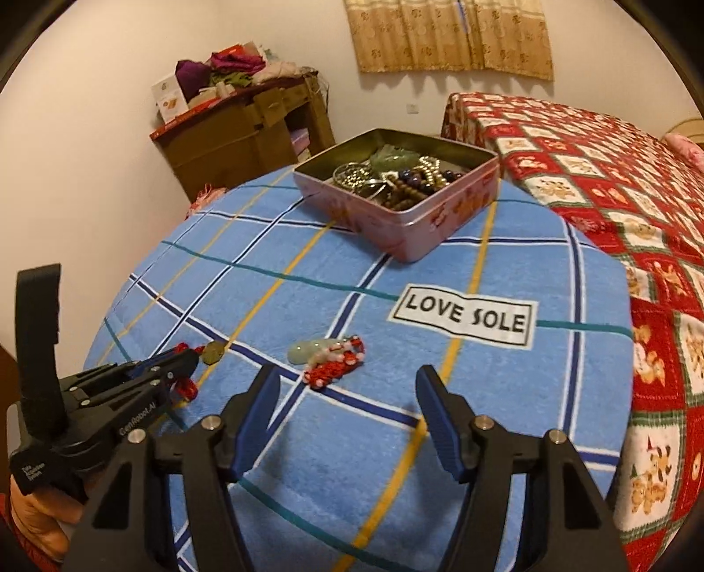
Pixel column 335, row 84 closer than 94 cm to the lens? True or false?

False

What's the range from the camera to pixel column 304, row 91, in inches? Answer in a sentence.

Along the camera's viewing axis, pixel column 304, row 91 is 54.6 in out.

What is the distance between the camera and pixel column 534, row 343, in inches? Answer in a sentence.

Measured from the camera, pixel column 534, row 343 is 5.2 in away.

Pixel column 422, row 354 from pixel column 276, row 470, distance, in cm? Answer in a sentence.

The segment joining pixel column 422, row 354 and pixel column 276, row 470 has a length of 11.0 cm.

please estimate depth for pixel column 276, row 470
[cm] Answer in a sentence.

Pixel column 276, row 470 has a depth from the camera of 12.6 cm.

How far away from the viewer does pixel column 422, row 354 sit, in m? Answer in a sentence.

Pixel column 422, row 354 is at a depth of 0.157 m.

